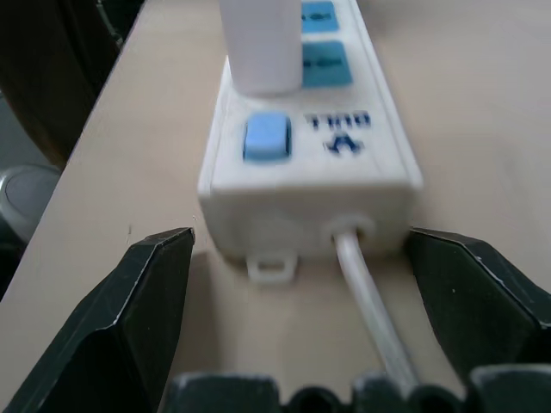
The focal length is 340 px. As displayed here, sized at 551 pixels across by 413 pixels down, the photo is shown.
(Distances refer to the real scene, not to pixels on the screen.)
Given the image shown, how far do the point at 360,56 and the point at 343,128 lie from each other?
41 mm

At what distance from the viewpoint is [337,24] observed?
132 millimetres

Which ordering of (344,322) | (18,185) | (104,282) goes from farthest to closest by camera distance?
(18,185) → (344,322) → (104,282)

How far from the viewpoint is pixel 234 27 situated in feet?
0.300

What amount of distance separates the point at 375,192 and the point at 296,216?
0.020 meters

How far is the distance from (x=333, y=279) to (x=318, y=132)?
42 mm

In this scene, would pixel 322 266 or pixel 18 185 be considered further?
pixel 18 185

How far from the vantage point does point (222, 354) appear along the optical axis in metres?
0.087

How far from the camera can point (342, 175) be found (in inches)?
3.18

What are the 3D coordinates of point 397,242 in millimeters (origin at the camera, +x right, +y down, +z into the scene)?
(35, 10, 95)

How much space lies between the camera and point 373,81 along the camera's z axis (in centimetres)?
10.6

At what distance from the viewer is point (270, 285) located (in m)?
0.098

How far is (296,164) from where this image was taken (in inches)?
3.30

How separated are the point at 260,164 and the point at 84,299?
48 millimetres

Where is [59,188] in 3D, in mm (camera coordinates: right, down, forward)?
(-77, -7, 123)

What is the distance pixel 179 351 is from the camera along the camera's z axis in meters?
0.087

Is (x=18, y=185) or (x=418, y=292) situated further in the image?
(x=18, y=185)

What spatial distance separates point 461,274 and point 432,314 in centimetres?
1.7

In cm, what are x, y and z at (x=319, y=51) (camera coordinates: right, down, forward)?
(1.7, -5.5, 11.9)

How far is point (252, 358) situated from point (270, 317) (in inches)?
0.45

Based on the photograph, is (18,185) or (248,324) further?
(18,185)

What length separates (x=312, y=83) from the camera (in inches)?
4.19

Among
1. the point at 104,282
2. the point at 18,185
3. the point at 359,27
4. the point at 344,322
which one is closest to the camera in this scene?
the point at 104,282
